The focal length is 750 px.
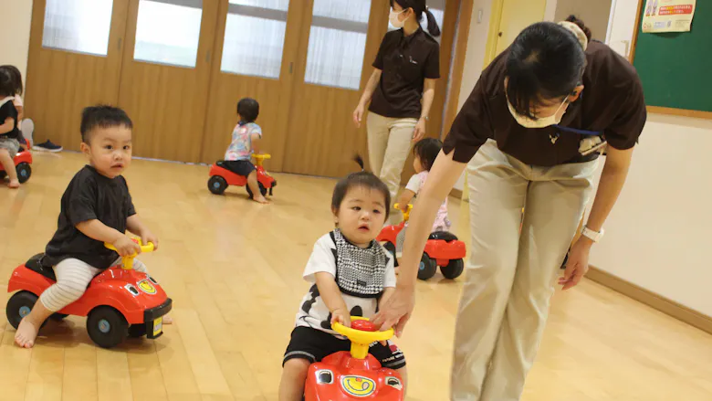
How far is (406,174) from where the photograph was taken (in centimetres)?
862

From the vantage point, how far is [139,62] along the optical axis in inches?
301

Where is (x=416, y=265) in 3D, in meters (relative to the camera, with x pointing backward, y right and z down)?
(-1.78, 0.14, 0.15)

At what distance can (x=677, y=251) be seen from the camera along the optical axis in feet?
13.6

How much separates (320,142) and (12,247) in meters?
4.95

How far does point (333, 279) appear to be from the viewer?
1974 mm

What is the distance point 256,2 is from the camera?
7.82m

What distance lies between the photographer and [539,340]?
2.10 m

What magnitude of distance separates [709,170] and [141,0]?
5.72 metres

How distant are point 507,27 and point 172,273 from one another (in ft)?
16.3

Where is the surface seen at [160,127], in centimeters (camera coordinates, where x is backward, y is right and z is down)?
(-781, -205, -76)

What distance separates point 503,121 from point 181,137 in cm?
647

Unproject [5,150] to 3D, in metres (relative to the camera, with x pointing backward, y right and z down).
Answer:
(-5.17, -2.42, -0.35)

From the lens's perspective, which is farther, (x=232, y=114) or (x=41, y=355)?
(x=232, y=114)

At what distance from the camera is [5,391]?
2029 millimetres

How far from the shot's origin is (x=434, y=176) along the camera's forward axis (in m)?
1.81

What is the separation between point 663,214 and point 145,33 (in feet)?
17.9

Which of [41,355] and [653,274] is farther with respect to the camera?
[653,274]

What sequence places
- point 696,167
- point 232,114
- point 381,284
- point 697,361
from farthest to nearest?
1. point 232,114
2. point 696,167
3. point 697,361
4. point 381,284

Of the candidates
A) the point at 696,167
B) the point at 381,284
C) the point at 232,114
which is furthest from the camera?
the point at 232,114

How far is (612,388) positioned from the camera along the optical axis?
277 centimetres

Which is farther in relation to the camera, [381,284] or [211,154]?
[211,154]

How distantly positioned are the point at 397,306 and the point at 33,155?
5900mm
